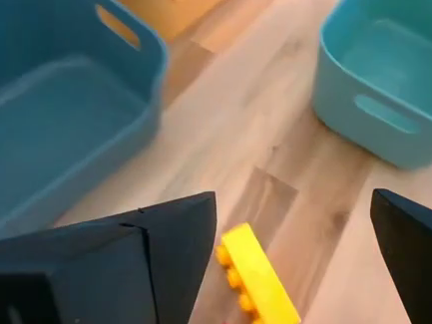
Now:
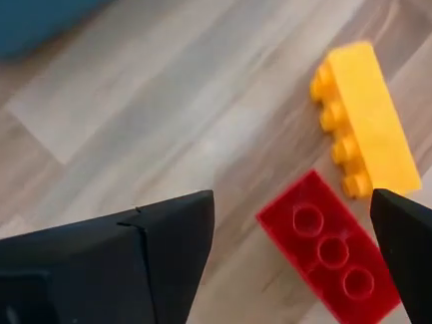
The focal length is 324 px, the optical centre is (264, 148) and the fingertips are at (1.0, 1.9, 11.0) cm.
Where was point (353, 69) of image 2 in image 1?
[240, 244]
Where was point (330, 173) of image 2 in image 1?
[242, 321]
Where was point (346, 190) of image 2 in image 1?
out of view
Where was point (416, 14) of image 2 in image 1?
[283, 186]
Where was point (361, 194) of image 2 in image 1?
out of view
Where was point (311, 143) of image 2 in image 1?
[223, 300]
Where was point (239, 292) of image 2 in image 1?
out of view
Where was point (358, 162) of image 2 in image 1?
[256, 310]
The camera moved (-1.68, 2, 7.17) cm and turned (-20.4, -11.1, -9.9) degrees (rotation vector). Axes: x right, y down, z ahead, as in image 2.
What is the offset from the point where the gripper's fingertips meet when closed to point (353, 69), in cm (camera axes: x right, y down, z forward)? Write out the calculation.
In image 1: (240, 244)
Lens distortion: small
Corrected for the turn = (240, 244) rotated by (20.4, 11.1, 9.9) degrees = (297, 126)
Parallax in y = 126 − 69 = 57 px
Pixels from centre = 126 − 148 = -22 px
Depth = (focal length × move down − pixels from centre × move ahead) / parallax = (324 × 2 − (-22) × 7.17) / 57 = (648 − (-157.74)) / 57 = 805.74 / 57 = 14.1 cm
Right of the camera = (x − centre x) × depth / focal length = (353 − 264) × 14.1 / 324 = 3.9 cm
Down from the camera = (y − centre y) × depth / focal length = (69 − 148) × 14.1 / 324 = -3.4 cm
From the fingertips = (right, down, depth) − fingertips = (3.9, -3.4, 14.1) − (1.0, 1.9, 11.0) = (2.9, -5.3, 3.1) cm
Between the fingers? no
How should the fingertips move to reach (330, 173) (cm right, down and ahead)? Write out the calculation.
In image 1: (242, 321)
Lens distortion: small
Corrected for the turn = (242, 321) rotated by (20.4, 11.1, 9.9) degrees = (287, 192)
Parallax in x = 287 − 330 = -43 px
Pixels from centre = 287 − 264 = 23 px
Depth = (focal length × move right − pixels from centre × move ahead) / parallax = (324 × (-1.68) − 23 × 7.17) / (-43) = (-544.32 − 164.91) / (-43) = -709.23 / (-43) = 16.5 cm
Right of the camera = (x − centre x) × depth / focal length = (330 − 264) × 16.5 / 324 = 3.4 cm
Down from the camera = (y − centre y) × depth / focal length = (173 − 148) × 16.5 / 324 = 1.3 cm
From the fingertips = (right, down, depth) − fingertips = (3.4, 1.3, 16.5) − (1.0, 1.9, 11.0) = (2.4, -0.6, 5.5) cm
Between the fingers? no
